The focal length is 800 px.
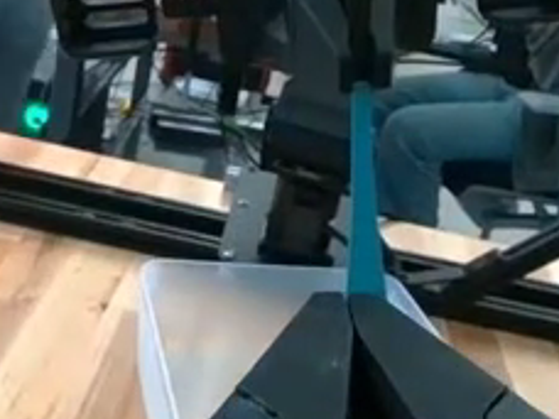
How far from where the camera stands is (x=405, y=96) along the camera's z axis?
1803mm

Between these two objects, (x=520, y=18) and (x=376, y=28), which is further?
(x=520, y=18)

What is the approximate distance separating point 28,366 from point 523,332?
0.406 metres

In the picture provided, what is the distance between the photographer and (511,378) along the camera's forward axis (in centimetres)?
61.6

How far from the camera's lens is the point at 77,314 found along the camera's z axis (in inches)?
22.43

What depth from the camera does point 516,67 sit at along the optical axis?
183.9 cm

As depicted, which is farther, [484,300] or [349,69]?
[484,300]

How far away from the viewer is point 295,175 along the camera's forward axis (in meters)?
0.629

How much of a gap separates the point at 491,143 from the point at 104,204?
1193mm

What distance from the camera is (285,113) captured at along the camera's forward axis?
61.0cm

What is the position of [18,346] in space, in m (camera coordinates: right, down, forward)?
(-0.172, 0.090, 0.524)

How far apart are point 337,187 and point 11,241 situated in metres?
0.267

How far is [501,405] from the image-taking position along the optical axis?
0.235 ft

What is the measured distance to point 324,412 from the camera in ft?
0.232

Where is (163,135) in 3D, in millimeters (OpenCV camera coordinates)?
(-392, -250, 2680)

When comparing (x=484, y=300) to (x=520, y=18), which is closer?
(x=520, y=18)

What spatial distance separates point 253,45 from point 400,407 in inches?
7.88

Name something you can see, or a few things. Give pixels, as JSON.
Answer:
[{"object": "slim teal handle", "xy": [356, 199]}]
